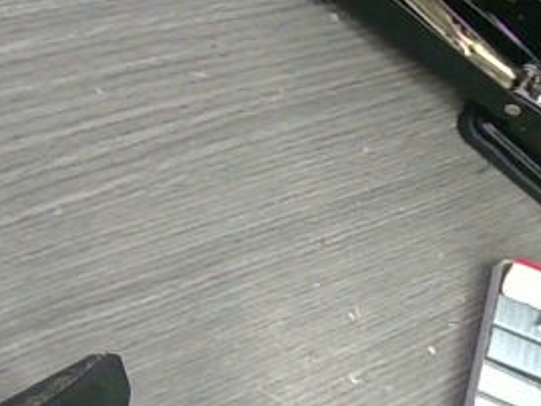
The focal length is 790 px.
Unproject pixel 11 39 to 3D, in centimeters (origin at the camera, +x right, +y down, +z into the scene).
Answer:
(-8.0, -5.0, 25.9)

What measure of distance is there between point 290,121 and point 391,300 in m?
0.07

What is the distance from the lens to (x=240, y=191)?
0.27m

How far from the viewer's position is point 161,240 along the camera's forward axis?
10.20 inches

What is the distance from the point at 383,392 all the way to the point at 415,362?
0.057 ft

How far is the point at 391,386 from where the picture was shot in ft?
0.90

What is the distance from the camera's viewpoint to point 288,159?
11.14 inches

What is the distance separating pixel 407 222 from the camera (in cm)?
29.4

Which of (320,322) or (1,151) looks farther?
(320,322)

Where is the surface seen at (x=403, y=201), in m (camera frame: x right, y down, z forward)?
(0.050, 0.000, 0.296)

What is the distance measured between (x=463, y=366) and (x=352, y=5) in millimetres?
140

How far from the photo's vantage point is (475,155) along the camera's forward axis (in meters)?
0.31

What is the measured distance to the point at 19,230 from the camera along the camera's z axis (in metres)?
0.24

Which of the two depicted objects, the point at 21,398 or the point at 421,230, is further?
the point at 421,230

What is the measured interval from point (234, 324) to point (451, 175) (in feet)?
0.35

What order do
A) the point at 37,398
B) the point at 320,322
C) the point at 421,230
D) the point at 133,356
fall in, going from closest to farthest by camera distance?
the point at 37,398
the point at 133,356
the point at 320,322
the point at 421,230

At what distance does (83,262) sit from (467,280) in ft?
0.47

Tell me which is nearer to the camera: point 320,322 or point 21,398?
point 21,398

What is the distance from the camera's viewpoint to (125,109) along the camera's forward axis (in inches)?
10.49

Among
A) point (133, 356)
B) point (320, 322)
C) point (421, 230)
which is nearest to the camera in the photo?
point (133, 356)

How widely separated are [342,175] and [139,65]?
3.13 inches

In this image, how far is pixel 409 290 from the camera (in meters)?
0.29

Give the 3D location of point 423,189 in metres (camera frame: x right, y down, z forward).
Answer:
(0.059, -0.005, 0.300)
